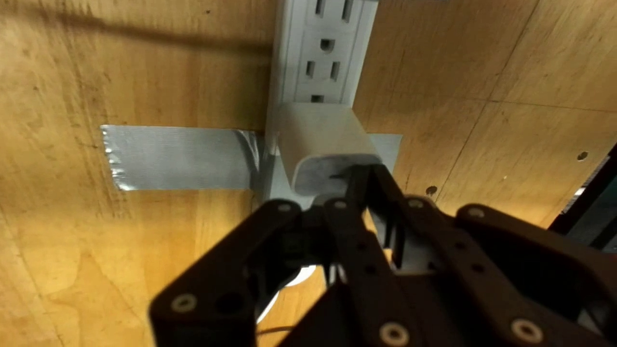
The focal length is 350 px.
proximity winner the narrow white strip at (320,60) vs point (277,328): the narrow white strip at (320,60)
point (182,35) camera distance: 0.19 metres
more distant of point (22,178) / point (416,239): point (22,178)
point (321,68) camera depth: 0.18 metres
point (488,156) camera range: 0.28 metres
